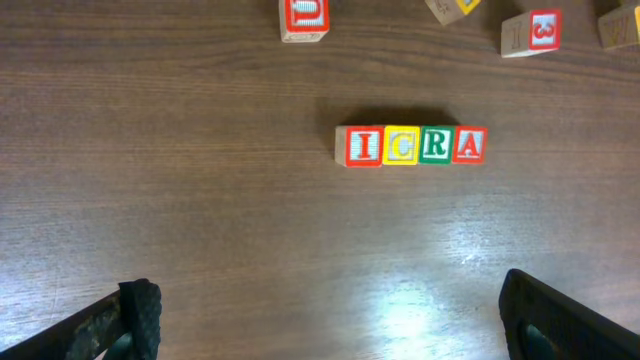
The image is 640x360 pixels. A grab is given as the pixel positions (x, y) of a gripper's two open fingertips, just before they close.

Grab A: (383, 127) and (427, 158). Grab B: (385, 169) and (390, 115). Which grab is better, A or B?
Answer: B

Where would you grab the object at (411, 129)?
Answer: [[404, 172], [407, 112]]

